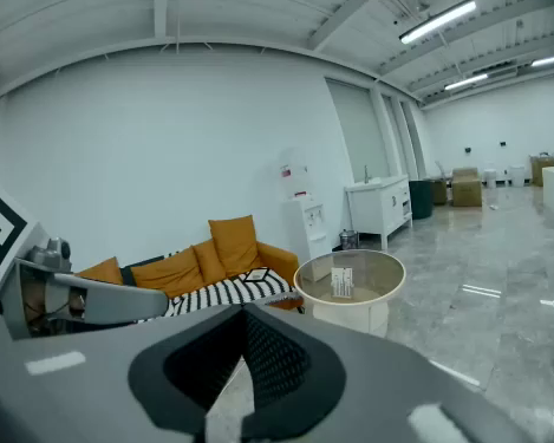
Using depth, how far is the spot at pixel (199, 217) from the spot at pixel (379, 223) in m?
2.00
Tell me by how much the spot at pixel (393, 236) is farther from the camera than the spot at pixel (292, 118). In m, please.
0.41
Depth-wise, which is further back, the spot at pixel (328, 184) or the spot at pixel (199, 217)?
spot at pixel (328, 184)
